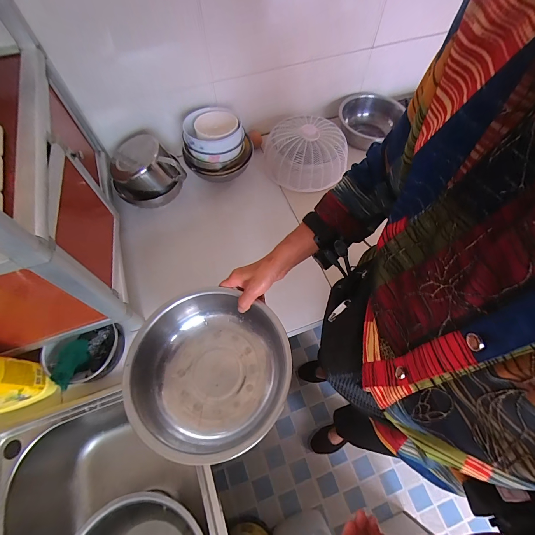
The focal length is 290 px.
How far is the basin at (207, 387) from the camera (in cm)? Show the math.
Edges: (208, 289), (208, 465)
Physical size ≈ 28.3 cm
Size in pixels = 465 - 289 = 176 px
Distance from the camera = focal length * physical size / size in pixels = 290 * 28.3 / 176 = 46.6 cm
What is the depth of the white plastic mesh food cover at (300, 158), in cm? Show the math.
Edges: (263, 152), (348, 152)
Physical size ≈ 22.9 cm
Size in pixels = 348 - 263 = 85 px
Distance from the camera = focal length * physical size / size in pixels = 290 * 22.9 / 85 = 78.1 cm
